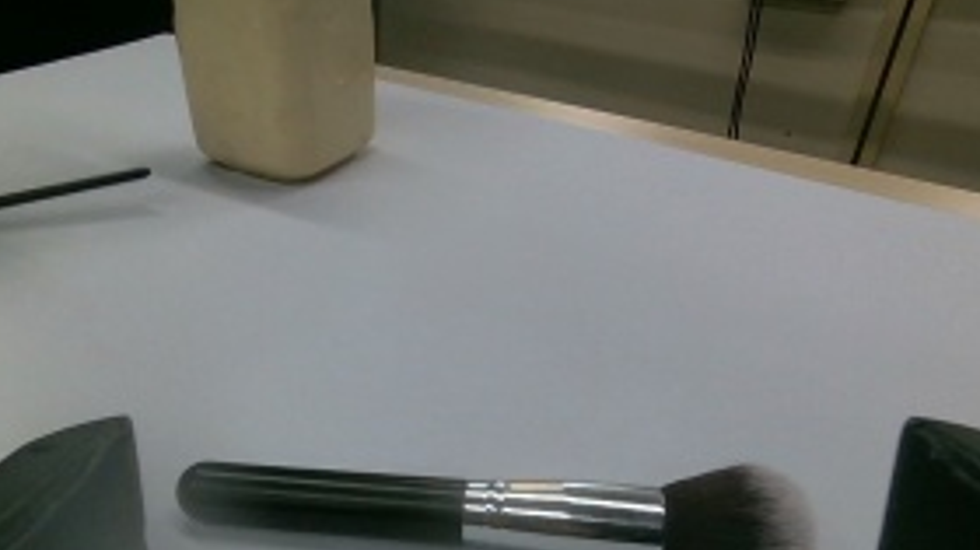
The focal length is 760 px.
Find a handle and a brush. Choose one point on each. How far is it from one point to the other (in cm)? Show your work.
Handle: pixel (246, 495), depth ≈ 20.4 cm
Brush: pixel (726, 523), depth ≈ 18.4 cm
Offset in the image plane ≈ 12.1 cm
Depth offset = 20.4 - 18.4 = 2.0 cm
Total distance = √(offset in the image plane² + depth offset²) = √(12.1² + 2.0²) = 12.3 cm
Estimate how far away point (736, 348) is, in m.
0.281
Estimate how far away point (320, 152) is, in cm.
39.4
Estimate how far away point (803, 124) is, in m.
1.365
